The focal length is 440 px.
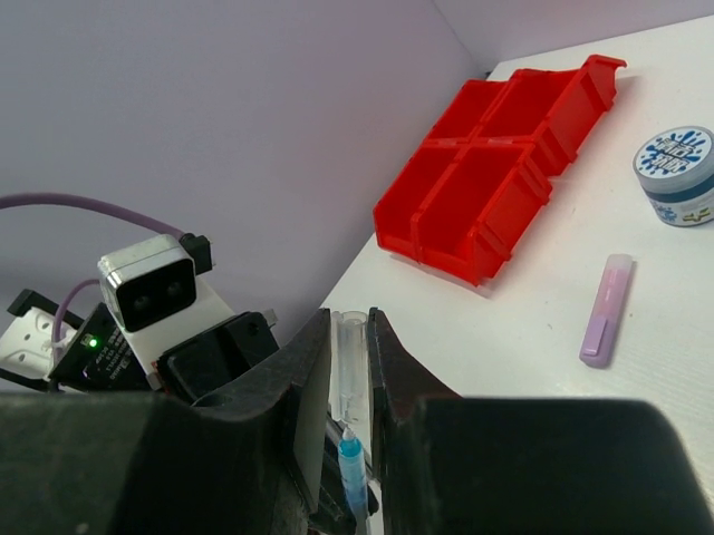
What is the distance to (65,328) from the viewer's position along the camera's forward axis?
1.461 ft

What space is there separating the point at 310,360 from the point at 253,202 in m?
0.692

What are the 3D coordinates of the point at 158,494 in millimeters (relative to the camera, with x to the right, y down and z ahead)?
(-17, 19, 35)

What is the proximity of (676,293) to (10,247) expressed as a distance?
801 mm

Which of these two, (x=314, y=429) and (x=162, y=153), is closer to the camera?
(x=314, y=429)

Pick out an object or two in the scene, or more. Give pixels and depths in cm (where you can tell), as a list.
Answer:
- clear pen cap [353, 362]
- red four-compartment tray [491, 167]: 60.2 cm
- blue-lidded tub [675, 174]: 37.3 cm
- purple marker [606, 323]: 40.1 cm

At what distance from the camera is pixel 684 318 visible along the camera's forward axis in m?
0.369

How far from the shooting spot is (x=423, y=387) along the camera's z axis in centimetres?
8.2

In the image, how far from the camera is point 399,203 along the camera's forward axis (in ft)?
2.340

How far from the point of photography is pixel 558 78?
2.020 feet

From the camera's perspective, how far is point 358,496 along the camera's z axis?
0.183m

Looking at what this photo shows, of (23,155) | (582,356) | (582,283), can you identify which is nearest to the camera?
(582,356)

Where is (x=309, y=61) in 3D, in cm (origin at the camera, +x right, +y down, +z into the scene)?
(-9.8, -34.7, 74.6)

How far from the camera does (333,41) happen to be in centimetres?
75.7

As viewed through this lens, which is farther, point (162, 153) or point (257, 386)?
point (162, 153)

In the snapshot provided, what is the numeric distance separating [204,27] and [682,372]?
29.17 inches

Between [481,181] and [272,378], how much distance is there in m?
0.583

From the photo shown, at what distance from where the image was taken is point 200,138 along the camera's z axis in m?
0.691
